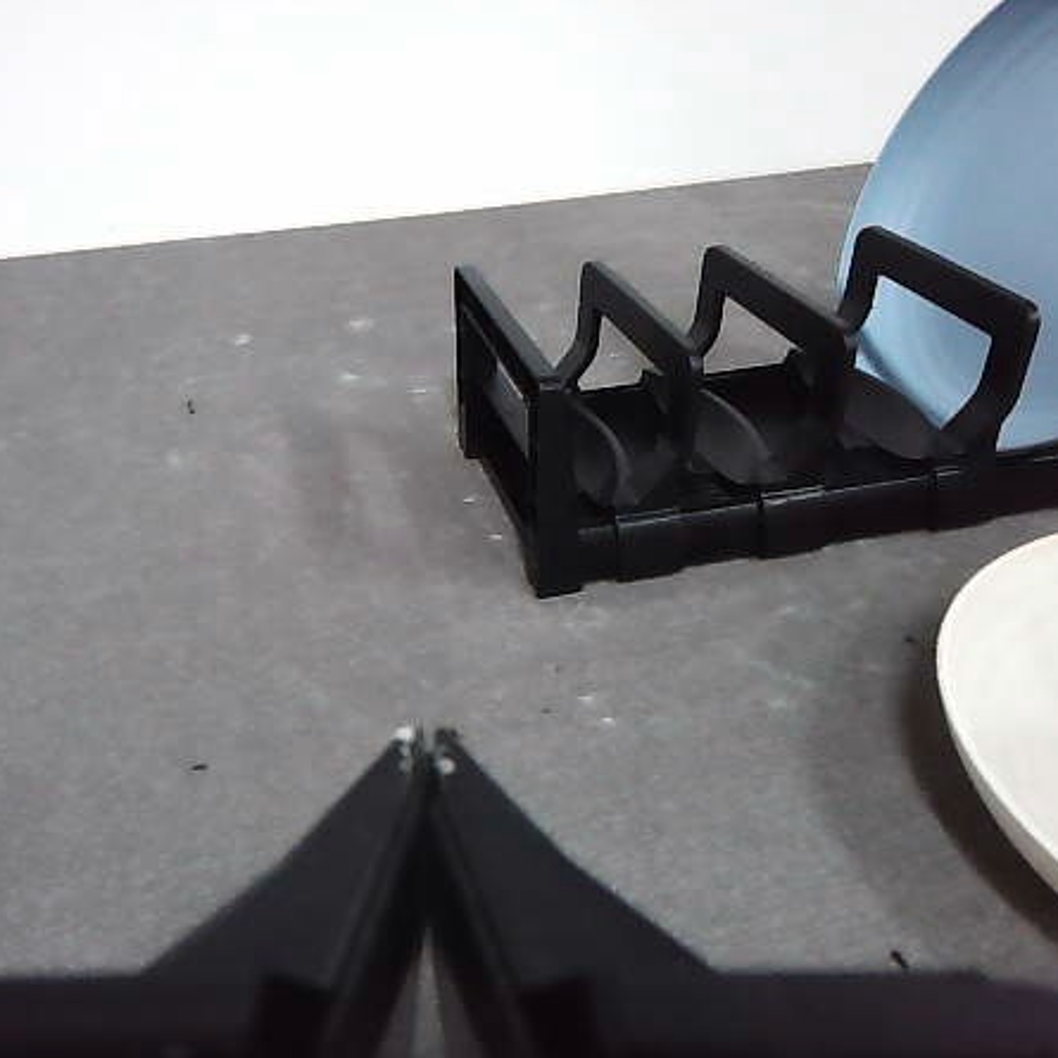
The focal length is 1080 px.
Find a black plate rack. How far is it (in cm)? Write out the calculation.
Pixel: (662, 474)
Opposite edges: (459, 436), (1022, 380)
Size in pixels = √((1022 − 459)² + (436 − 380)²) = 566 px
Real size ≈ 20.2 cm
Depth = focal length × real size / size in pixels = 1080 × 20.2 / 566 = 38.5 cm
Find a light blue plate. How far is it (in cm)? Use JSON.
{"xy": [1021, 167], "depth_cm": 42.5}
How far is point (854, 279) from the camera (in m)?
0.446
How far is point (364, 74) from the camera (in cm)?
70.8
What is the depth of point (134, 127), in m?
0.696
